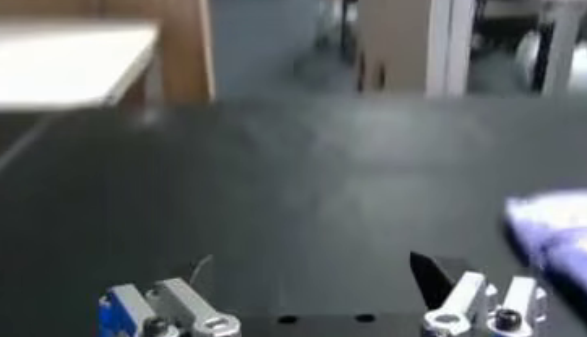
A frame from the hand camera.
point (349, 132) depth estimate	0.614 m
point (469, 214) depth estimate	0.463 m
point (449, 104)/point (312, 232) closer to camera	point (312, 232)
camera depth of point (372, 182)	0.513 m
